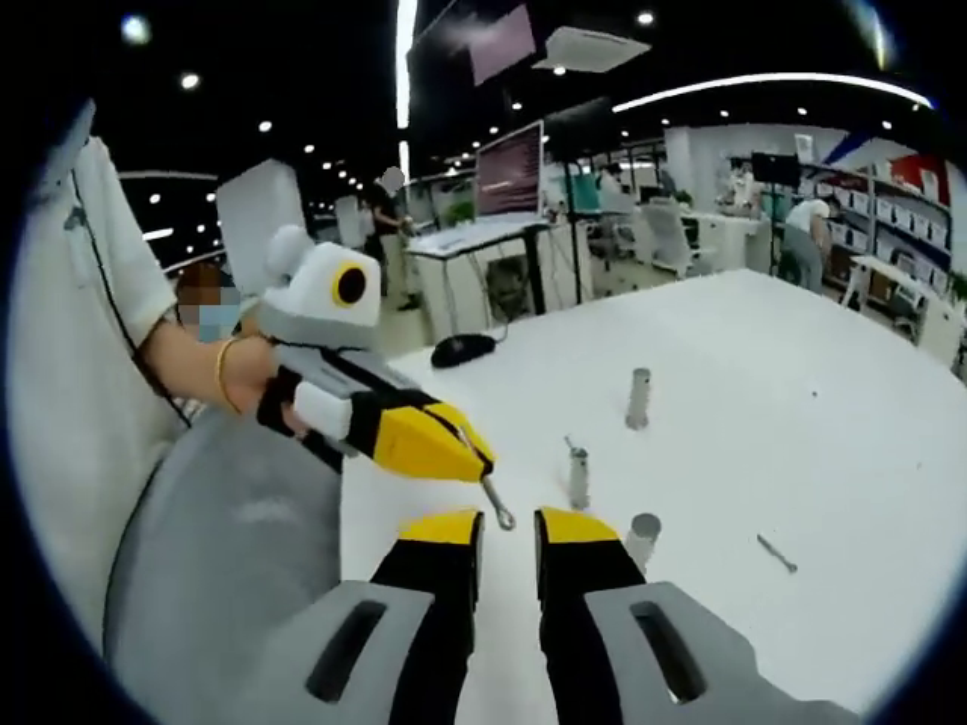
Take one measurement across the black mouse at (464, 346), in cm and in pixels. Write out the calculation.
Actual size ~ 10.5 cm
Endpoints: (431, 358), (491, 338)
Size in the image = sqrt((491 - 431)**2 + (358 - 338)**2) = 63 px
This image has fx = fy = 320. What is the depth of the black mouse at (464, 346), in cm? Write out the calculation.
Distance = focal length * actual size / size in the image = 320 * 10.5 / 63 = 53.3 cm
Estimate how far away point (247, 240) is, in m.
2.90
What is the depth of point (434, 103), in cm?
327.6
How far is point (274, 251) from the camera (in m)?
0.15
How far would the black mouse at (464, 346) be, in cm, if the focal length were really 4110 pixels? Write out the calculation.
Distance = focal length * actual size / size in the image = 4110 * 10.5 / 63 = 685.0 cm
